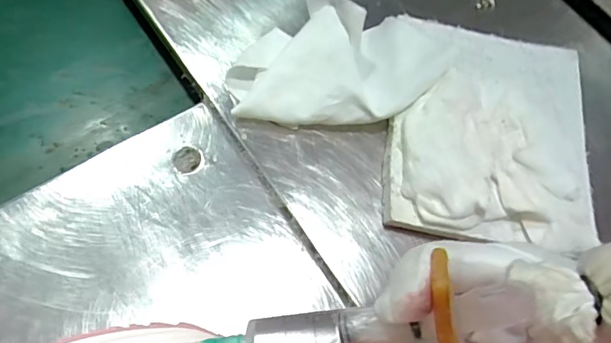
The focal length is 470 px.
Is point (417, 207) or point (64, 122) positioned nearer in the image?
point (417, 207)

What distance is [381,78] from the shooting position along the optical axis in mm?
329

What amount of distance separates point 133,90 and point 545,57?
308 mm

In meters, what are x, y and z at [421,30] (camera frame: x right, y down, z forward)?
(0.081, -0.100, 0.339)

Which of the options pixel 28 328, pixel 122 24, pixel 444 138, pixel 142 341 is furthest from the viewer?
pixel 122 24

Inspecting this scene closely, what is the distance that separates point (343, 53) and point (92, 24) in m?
0.215

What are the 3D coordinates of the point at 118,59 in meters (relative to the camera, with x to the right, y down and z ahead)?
(-0.150, -0.090, 0.367)

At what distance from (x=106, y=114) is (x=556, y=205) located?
0.314 meters

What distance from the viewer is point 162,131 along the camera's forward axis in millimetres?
308

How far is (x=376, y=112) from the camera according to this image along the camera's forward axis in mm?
309

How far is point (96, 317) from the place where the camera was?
25.3cm

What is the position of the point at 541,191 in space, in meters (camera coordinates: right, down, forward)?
(0.142, 0.013, 0.295)

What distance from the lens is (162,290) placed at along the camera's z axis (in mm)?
264

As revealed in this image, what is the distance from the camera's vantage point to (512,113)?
315 millimetres

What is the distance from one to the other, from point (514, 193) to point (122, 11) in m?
0.327

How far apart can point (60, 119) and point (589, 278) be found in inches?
13.44

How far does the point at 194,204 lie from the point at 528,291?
0.636 feet

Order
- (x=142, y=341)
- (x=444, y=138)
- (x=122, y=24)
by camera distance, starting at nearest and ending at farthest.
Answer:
1. (x=142, y=341)
2. (x=444, y=138)
3. (x=122, y=24)

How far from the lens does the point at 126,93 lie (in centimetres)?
35.6

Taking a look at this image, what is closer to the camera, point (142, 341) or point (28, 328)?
point (142, 341)

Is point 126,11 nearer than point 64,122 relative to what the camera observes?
No

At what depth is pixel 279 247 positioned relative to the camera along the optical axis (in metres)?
0.283

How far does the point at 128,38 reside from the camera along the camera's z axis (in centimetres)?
37.3
